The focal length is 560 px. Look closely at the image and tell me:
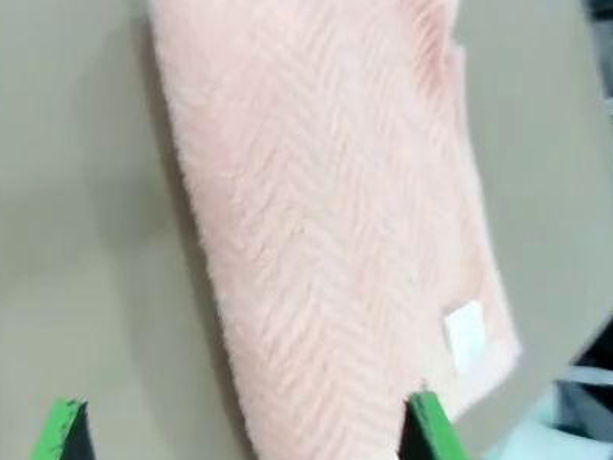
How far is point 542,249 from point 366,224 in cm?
31.8

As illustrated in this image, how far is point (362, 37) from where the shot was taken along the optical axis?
28.3 cm

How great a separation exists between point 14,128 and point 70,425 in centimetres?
15.7

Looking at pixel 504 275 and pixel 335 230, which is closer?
pixel 335 230

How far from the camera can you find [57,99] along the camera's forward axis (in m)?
0.235

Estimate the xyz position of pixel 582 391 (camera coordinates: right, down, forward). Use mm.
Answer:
(1020, 570, 1823)

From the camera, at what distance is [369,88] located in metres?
0.291

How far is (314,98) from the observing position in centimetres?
25.9

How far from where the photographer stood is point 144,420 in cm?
25.3

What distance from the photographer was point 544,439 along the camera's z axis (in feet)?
2.268

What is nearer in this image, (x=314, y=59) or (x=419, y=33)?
(x=314, y=59)

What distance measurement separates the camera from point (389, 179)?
11.72 inches

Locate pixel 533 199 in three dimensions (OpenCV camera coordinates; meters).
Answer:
(0.220, -0.030, 0.514)

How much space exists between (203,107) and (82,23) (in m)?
0.080

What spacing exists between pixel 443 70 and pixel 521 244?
0.735ft

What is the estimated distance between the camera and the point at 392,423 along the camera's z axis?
27.4cm

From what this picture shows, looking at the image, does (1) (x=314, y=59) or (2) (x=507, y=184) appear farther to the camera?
(2) (x=507, y=184)

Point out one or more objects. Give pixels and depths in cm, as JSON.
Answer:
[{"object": "small white tag", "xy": [465, 332], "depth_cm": 32.4}]
